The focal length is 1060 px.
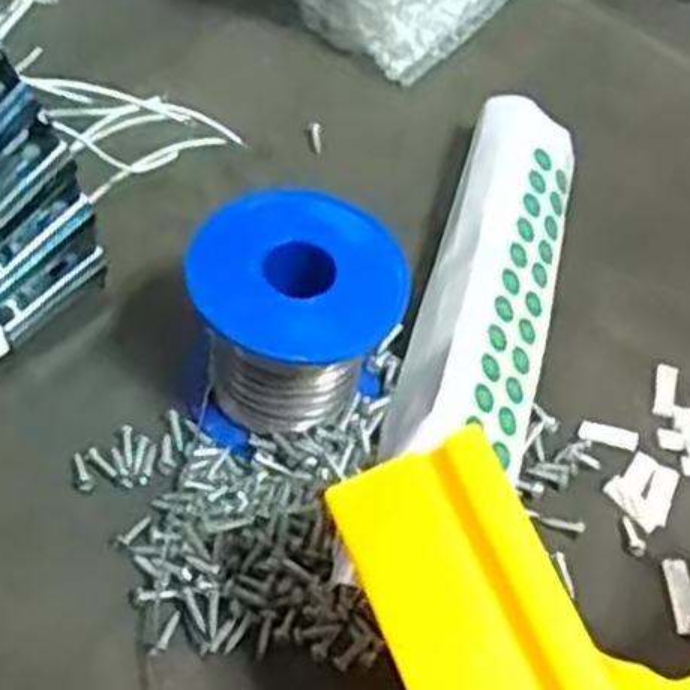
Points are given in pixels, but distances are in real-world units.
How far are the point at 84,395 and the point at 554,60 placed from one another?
0.27 m

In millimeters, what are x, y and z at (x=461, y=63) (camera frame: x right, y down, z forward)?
(52, -127, 478)

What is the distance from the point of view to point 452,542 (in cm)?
24.6

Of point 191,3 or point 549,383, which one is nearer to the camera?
point 549,383

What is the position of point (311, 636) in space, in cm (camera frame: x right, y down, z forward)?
(-1.0, 8.4, 30.7)

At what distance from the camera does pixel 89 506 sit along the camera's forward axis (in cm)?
32.8

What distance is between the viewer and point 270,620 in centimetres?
31.0

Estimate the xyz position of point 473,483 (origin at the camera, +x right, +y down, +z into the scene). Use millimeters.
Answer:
(30, 32, 250)

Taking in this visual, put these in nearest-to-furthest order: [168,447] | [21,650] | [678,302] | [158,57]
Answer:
[21,650]
[168,447]
[678,302]
[158,57]

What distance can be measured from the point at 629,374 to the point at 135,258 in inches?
7.31

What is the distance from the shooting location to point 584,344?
389 mm

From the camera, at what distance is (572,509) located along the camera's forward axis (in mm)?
347

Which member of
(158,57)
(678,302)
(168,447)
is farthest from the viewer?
(158,57)

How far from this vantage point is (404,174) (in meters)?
0.43

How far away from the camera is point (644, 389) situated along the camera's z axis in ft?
1.25

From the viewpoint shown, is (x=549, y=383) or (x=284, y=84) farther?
(x=284, y=84)

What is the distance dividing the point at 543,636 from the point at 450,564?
2.5 cm

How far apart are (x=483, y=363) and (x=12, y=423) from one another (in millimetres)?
155

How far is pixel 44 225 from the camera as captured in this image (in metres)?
0.33

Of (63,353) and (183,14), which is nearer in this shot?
(63,353)

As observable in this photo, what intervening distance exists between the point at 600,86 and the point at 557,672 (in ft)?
1.03

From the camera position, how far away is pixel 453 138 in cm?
45.1

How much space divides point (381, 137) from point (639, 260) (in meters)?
0.12
